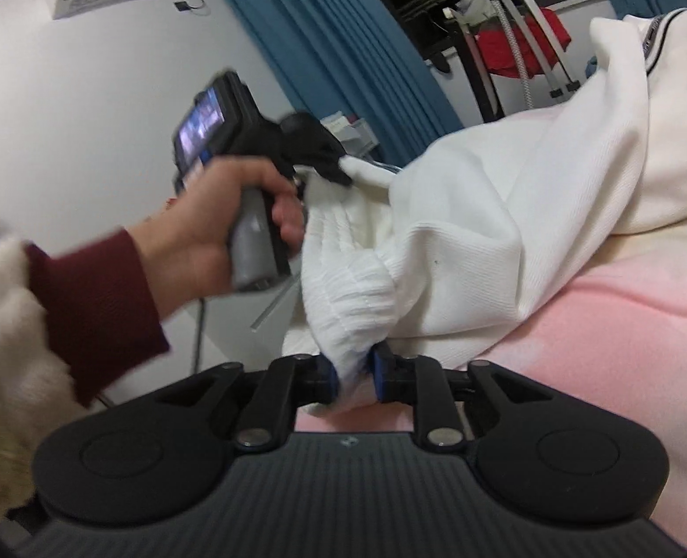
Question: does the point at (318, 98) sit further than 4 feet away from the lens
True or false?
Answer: True

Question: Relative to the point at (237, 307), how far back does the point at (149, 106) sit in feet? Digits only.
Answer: 0.8

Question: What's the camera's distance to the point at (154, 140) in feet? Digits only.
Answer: 4.5

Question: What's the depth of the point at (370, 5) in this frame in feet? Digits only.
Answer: 4.4

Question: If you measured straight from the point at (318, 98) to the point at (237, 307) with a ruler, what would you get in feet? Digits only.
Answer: 5.1

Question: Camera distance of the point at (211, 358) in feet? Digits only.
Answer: 4.7

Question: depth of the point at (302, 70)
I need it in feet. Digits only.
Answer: 6.0

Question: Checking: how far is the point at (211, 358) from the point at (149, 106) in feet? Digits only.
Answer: 4.4

